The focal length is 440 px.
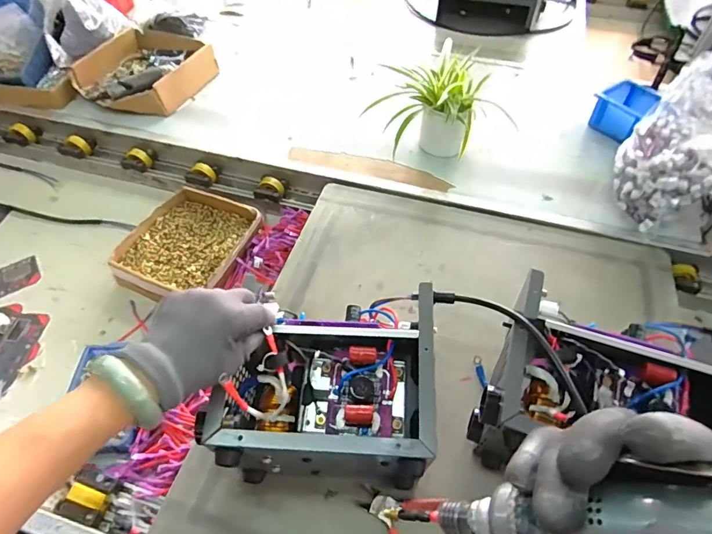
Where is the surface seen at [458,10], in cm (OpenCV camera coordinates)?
(28.4, -70.8, 119.3)

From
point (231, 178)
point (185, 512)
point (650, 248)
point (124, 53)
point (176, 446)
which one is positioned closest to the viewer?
point (185, 512)

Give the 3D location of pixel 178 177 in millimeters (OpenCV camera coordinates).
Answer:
(-352, -178, 881)

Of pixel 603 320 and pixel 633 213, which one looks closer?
pixel 603 320

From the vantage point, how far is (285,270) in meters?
0.698

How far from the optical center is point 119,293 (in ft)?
2.483

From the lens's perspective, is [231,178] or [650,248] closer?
[650,248]

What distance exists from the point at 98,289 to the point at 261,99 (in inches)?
20.42

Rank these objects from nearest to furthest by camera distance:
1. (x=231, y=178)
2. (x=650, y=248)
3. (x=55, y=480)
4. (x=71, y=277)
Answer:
1. (x=55, y=480)
2. (x=650, y=248)
3. (x=71, y=277)
4. (x=231, y=178)

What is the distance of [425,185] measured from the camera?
803 mm

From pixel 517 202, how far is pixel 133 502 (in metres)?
0.723

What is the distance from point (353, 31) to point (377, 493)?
1.313m

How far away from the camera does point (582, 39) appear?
1.149 m

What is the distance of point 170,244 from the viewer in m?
0.793

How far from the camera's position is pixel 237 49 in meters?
1.105

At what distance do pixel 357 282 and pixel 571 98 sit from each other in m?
0.743

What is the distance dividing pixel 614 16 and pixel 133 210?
1528 millimetres

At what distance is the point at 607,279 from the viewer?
676 mm

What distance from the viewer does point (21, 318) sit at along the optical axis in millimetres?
735

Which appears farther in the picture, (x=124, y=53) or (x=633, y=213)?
(x=124, y=53)

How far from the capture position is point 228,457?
0.401 m

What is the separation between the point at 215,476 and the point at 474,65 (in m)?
1.015

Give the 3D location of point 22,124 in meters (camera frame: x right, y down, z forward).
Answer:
(-0.709, -0.305, 0.957)
